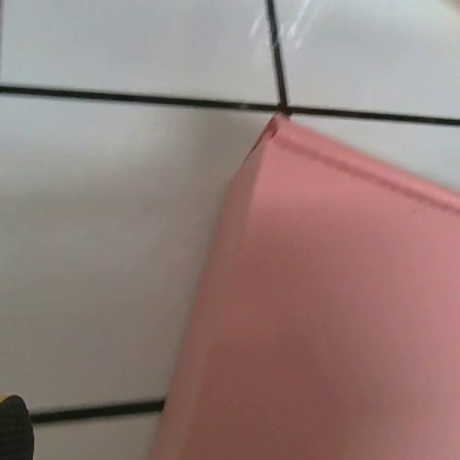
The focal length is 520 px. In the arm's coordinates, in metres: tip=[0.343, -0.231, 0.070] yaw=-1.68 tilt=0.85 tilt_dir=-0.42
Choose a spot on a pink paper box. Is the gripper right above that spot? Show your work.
Pink paper box: at (375, 305)
Where the gripper would land: (220, 421)
Offset right in the image ≈ 0.042 m
Offset up in the image ≈ 0.029 m
Image right, in the arm's axes = (cos(yaw), sin(yaw)) = (cos(-1.68), sin(-1.68)) = (-0.109, -0.994)
Image up, in the arm's axes = (-sin(yaw), cos(yaw)) = (0.994, -0.109)
Move = offset right × image right + offset up × image up = 0.042 × (-0.109, -0.994) + 0.029 × (0.994, -0.109) = (0.024, -0.045) m
New position = tip + move = (0.343, -0.231) + (0.024, -0.045) = (0.367, -0.276) m
Distance to move = √(0.024² + (-0.045)²) = 0.051 m
Lined up (within 0.02 m)? 0.051 ≥ 0.02, so no
